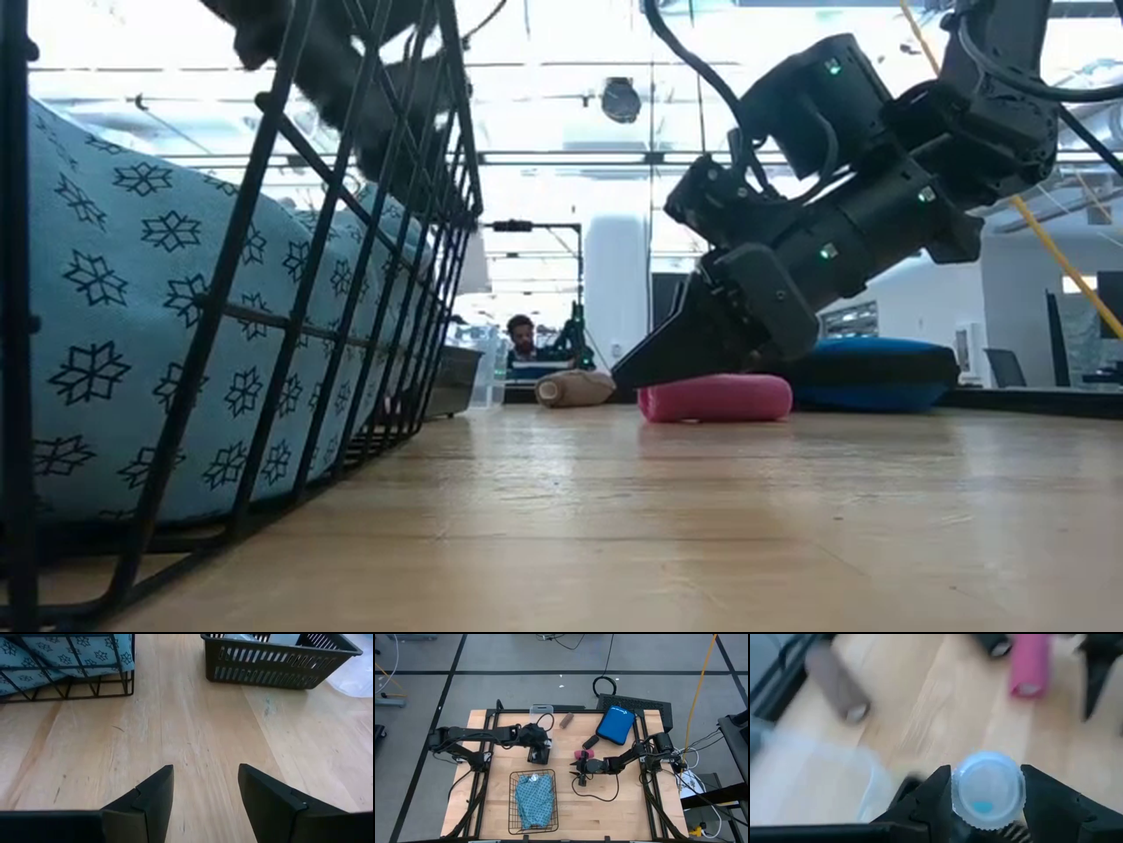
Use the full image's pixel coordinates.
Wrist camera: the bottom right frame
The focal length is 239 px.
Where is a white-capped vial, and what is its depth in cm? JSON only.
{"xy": [986, 789], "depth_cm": 9.6}
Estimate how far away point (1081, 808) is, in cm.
6.5
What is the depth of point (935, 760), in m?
0.261
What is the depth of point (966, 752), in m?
0.262
